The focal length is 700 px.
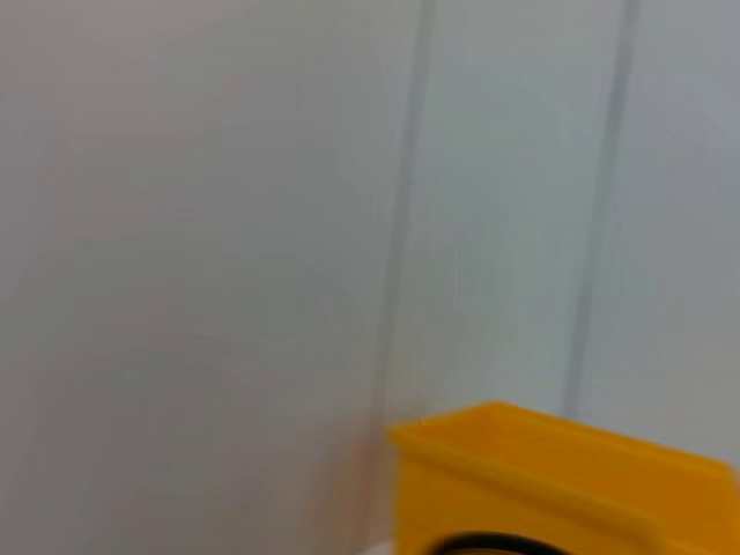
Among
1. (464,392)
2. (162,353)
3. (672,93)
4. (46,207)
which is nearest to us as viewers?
(46,207)

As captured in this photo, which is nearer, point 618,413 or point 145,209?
point 145,209

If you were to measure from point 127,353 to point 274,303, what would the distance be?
10.6cm

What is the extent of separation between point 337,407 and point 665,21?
0.60 m

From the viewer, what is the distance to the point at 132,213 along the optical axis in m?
0.36

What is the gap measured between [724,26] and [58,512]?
79.0 cm

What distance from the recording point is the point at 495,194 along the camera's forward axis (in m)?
0.66

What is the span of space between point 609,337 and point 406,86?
0.47 m

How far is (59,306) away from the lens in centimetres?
33.5

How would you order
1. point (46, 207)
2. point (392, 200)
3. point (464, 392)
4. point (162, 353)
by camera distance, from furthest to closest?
1. point (464, 392)
2. point (392, 200)
3. point (162, 353)
4. point (46, 207)

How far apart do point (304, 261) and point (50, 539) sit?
0.21 metres

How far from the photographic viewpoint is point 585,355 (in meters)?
0.86

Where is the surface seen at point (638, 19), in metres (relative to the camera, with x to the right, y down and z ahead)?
(0.317, -0.301, 0.817)

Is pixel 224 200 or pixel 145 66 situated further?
pixel 224 200

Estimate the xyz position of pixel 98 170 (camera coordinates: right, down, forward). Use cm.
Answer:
(-12.6, -5.3, 33.9)

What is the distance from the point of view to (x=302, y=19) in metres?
0.43

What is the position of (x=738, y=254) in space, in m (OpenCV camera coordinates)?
(0.407, -0.028, 0.770)

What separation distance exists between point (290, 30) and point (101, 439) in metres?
0.26

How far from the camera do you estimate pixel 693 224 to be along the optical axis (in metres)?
0.79

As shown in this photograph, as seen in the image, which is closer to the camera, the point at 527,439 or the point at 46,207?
the point at 46,207

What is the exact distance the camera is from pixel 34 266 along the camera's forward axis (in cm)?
32.3

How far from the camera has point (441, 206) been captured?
23.24 inches

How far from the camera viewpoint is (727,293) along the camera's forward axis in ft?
2.55
